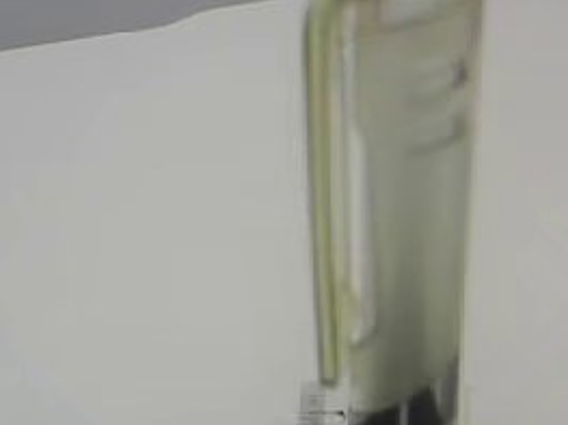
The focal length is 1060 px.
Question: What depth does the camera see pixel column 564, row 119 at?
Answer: about 25in

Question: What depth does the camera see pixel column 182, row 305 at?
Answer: about 19in

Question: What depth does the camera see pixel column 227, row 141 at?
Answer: about 25in

